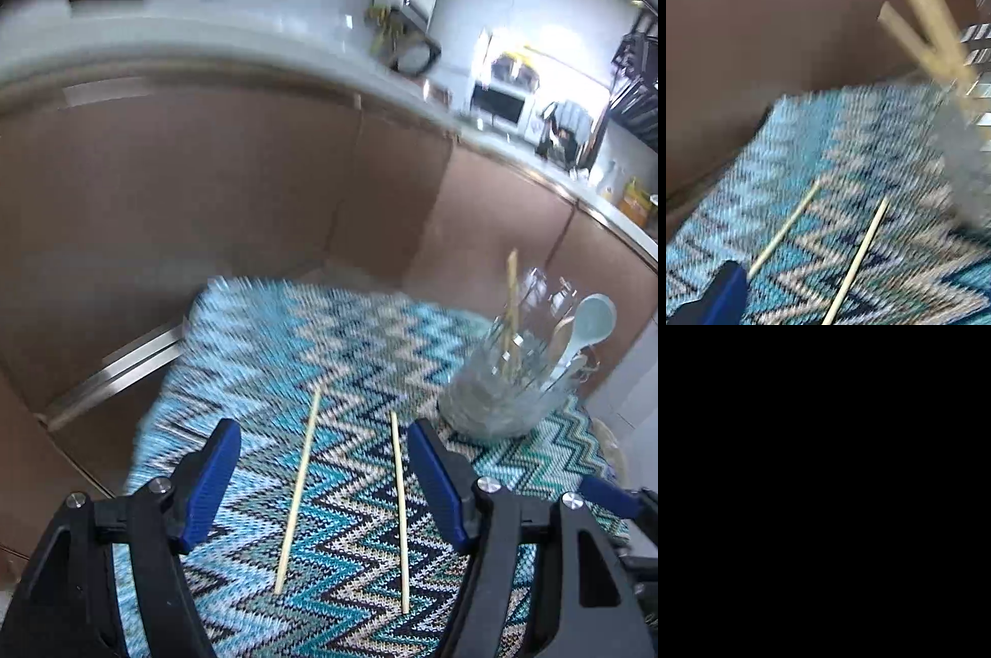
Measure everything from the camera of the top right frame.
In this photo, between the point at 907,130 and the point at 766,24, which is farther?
the point at 766,24

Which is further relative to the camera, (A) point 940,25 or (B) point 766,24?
(B) point 766,24

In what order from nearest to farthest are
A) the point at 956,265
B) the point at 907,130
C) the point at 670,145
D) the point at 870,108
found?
the point at 956,265
the point at 907,130
the point at 870,108
the point at 670,145

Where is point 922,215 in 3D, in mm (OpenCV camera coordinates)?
(77, 44, 307)

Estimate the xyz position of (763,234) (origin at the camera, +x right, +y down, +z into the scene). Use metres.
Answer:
(-0.062, 0.067, 0.356)

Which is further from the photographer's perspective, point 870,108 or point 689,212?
point 689,212

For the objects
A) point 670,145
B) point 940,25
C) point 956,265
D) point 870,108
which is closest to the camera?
point 940,25

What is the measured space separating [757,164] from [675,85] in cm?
16.1

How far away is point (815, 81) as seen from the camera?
22.29 inches

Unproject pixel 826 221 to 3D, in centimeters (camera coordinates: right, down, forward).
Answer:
(-0.3, 5.2, 34.2)

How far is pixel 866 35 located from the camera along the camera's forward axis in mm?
568

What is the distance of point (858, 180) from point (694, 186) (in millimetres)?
294

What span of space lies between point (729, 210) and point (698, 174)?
6.77 inches

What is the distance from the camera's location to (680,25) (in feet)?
1.456

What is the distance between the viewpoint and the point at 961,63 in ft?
0.765

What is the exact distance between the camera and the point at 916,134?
393 mm

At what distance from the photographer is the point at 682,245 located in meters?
0.383

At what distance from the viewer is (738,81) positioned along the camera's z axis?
0.513 m

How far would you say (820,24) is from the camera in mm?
528

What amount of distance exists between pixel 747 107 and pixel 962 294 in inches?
15.74

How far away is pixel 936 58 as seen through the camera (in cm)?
22.9

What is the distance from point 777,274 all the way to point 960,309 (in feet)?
0.498

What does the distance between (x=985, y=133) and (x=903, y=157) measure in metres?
0.152
